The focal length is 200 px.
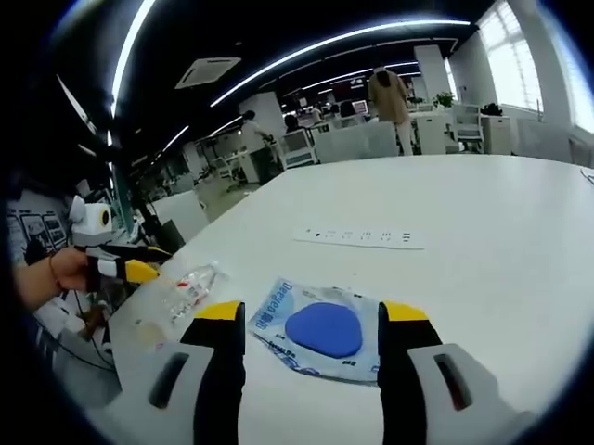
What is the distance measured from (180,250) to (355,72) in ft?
18.103

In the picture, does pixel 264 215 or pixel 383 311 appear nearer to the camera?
pixel 383 311

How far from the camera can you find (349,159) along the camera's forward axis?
103.2 cm

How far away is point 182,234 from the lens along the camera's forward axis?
68.47 inches

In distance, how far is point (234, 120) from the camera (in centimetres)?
488.8

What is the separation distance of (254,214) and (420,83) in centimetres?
573.9

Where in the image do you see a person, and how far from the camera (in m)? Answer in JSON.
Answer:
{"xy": [388, 97], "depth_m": 1.950}

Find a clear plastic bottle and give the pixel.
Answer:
(181, 289)

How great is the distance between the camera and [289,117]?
2.780m

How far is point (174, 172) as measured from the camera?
4411 mm

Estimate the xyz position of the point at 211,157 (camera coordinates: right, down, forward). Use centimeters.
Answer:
(-272.1, -166.9, 485.5)

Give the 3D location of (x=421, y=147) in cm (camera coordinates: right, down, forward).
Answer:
(165.4, -99.6, 237.2)

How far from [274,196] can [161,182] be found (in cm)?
516.3

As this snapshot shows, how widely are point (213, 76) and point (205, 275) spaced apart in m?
3.724

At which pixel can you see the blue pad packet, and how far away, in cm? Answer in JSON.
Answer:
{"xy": [319, 329], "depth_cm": 22.8}

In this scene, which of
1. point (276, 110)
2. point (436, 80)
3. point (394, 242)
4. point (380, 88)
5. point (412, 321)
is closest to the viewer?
point (412, 321)

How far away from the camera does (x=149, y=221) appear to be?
0.583m

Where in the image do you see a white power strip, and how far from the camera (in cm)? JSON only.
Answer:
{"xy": [363, 238], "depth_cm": 38.9}

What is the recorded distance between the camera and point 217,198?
13.748 ft

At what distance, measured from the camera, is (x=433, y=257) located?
0.918ft

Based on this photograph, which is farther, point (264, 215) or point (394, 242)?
point (264, 215)
